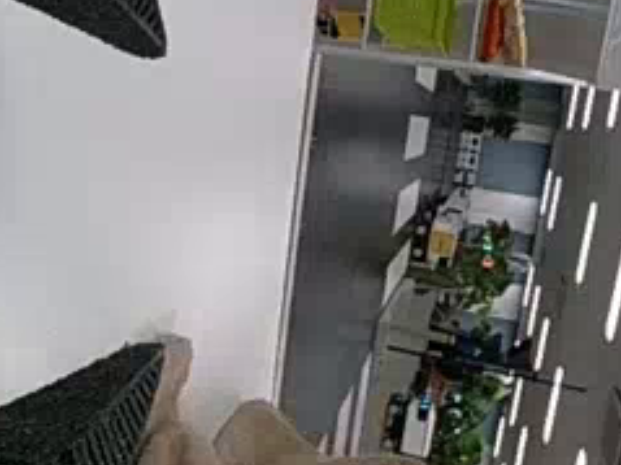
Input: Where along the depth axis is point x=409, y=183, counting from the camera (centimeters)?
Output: 727.4
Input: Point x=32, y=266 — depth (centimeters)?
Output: 29.5
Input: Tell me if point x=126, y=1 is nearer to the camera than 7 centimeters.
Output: No.
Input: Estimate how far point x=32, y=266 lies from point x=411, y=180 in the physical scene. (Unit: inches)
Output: 287.8
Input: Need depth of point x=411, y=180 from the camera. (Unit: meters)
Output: 7.413
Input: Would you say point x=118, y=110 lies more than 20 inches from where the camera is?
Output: No.
